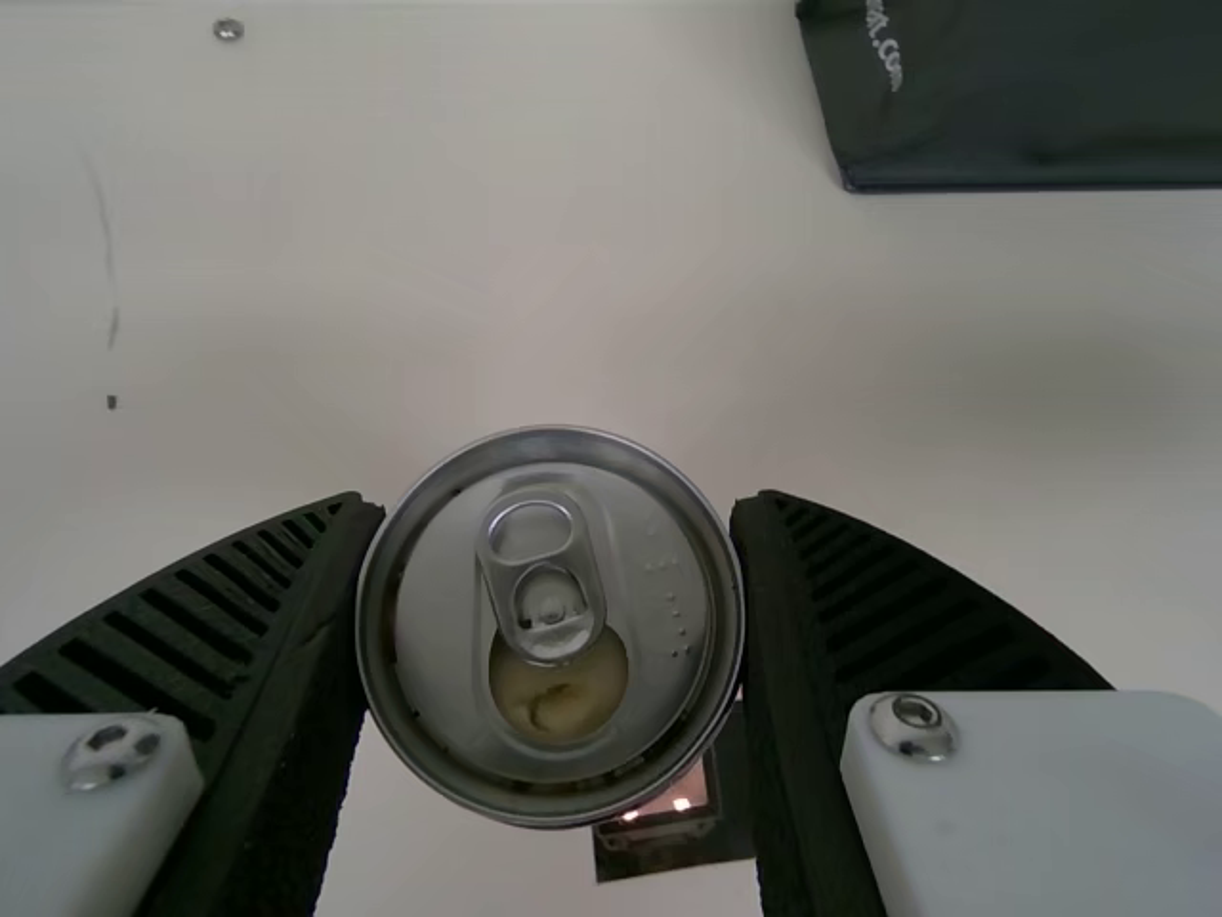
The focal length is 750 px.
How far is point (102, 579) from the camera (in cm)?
29.2
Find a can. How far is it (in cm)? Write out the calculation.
Location: (554, 621)
Endpoints: (550, 428), (550, 826)
Apparent size = 826 - 428 = 398 px
Actual size: about 5.6 cm
Distance = focal length * actual size / apparent size = 750 * 5.6 / 398 = 10.6 cm
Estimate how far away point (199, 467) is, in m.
0.310
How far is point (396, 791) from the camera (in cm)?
28.1
